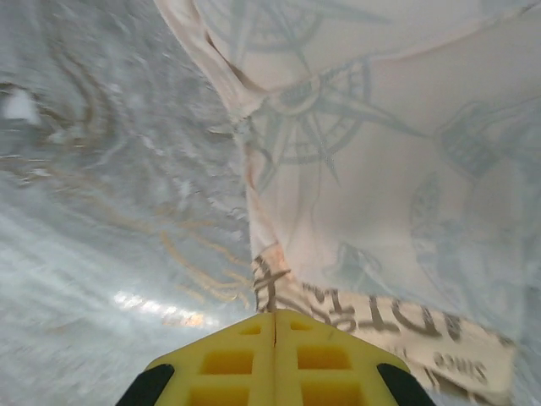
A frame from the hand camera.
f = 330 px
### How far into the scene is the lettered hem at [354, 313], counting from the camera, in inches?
6.5 inches

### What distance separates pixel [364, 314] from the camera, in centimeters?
16.3 centimeters

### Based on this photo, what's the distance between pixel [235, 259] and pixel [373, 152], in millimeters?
87 millimeters

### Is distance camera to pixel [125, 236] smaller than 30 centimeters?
yep

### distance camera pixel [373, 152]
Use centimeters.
15.8 centimeters

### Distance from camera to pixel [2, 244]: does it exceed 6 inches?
yep

